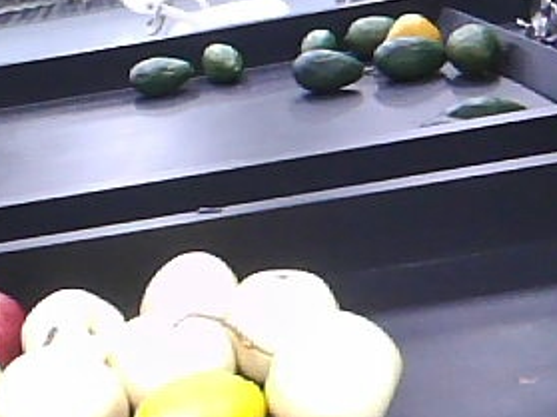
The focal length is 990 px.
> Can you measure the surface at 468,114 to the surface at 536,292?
1.1ft
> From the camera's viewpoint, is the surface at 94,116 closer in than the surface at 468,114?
no
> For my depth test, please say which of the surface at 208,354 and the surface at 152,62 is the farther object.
the surface at 152,62
